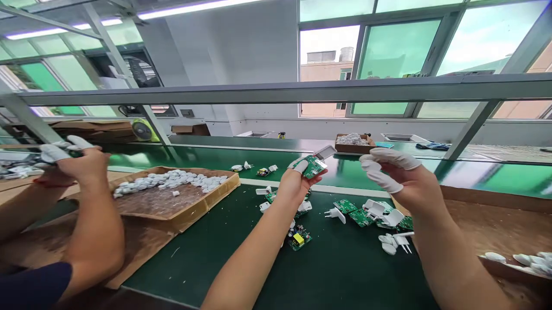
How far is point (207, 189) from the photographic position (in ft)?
1.86

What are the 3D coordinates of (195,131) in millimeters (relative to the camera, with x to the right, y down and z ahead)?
(-1592, -632, 3105)

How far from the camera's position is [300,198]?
233mm

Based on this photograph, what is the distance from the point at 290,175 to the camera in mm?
238

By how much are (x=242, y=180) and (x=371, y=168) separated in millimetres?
547

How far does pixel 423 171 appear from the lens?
0.12 m

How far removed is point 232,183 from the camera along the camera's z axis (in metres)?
0.53

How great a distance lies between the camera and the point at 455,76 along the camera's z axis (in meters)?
0.22

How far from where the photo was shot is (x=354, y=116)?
2.09m

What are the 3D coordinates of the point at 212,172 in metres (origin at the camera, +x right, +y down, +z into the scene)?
(-0.258, 0.097, 0.635)

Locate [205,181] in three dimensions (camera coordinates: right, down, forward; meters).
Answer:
(-0.273, 0.143, 0.607)

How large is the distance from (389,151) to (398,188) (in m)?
0.05

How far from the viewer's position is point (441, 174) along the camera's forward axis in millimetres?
688

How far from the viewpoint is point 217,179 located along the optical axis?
59.7cm

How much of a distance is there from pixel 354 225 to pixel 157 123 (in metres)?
1.62
